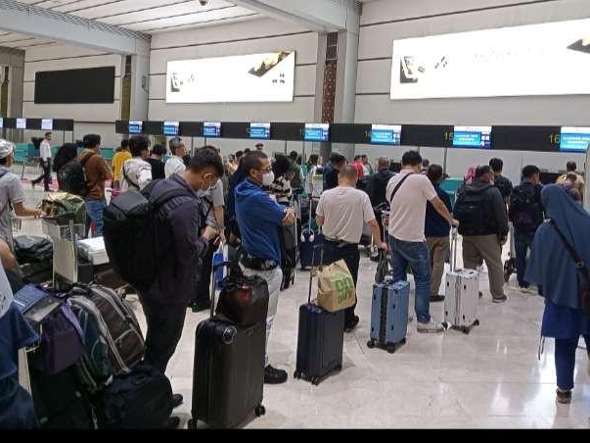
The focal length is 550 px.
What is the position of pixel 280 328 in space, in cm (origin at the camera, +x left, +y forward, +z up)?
(13, 495, -97)

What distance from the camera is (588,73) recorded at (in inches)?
455

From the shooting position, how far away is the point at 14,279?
288cm

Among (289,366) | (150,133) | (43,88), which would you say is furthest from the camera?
(43,88)

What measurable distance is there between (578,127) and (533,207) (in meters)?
4.77

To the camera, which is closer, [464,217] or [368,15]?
[464,217]

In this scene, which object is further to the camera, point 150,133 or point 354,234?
point 150,133

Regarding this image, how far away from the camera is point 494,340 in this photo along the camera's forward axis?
4.92 meters

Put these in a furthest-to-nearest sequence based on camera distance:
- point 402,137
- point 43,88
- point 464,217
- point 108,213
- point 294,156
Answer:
point 43,88
point 402,137
point 294,156
point 464,217
point 108,213

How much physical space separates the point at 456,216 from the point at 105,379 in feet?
14.2

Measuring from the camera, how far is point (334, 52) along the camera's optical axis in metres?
15.8

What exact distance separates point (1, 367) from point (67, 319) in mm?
450

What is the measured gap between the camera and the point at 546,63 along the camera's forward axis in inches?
480

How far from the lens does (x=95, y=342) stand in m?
2.47

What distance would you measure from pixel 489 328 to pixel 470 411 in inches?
77.2

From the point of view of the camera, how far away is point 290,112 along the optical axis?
17571mm

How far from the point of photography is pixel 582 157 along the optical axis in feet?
37.9

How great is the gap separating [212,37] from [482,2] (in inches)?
399

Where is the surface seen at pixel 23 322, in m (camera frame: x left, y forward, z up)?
(0.97, 1.98, -0.36)

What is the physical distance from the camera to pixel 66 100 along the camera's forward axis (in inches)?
1013

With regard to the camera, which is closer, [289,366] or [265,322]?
[265,322]

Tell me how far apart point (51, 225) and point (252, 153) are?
5.94 ft

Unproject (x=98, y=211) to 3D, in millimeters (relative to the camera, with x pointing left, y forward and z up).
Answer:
(2150, 6038, 113)
